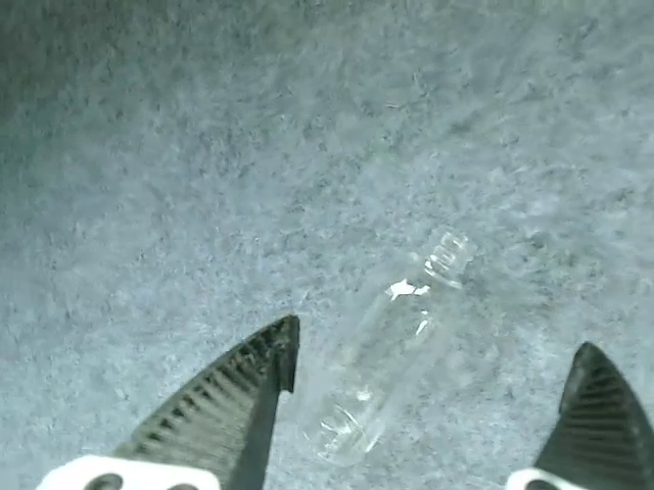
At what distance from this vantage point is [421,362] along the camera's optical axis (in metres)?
0.215

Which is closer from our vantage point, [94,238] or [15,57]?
[94,238]

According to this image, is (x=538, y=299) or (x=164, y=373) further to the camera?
(x=164, y=373)

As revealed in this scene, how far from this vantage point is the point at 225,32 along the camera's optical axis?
0.829 ft

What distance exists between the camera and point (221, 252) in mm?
264

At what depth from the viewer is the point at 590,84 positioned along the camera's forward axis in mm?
178

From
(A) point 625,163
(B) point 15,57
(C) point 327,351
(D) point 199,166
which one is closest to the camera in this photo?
(A) point 625,163

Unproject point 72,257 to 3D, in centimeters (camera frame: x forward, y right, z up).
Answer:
(32.4, -18.6, -0.9)

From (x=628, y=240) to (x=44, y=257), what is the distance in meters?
0.364

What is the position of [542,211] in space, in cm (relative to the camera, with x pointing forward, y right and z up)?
(18.8, 8.3, 1.4)

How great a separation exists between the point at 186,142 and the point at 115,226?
0.263ft

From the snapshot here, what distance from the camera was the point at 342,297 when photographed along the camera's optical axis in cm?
23.1

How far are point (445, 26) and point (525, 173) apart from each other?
0.073 metres

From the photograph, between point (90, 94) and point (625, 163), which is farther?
point (90, 94)

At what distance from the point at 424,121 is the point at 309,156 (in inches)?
2.40

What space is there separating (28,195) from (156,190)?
0.133m

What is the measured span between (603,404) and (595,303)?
10.1 centimetres

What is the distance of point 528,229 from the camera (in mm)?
190

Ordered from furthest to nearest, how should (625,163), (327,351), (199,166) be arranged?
(199,166), (327,351), (625,163)

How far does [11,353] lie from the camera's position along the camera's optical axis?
1.204 ft

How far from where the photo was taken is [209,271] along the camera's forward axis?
10.59 inches

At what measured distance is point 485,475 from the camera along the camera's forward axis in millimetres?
205

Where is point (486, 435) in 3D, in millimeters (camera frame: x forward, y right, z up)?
(204, 66, -84)
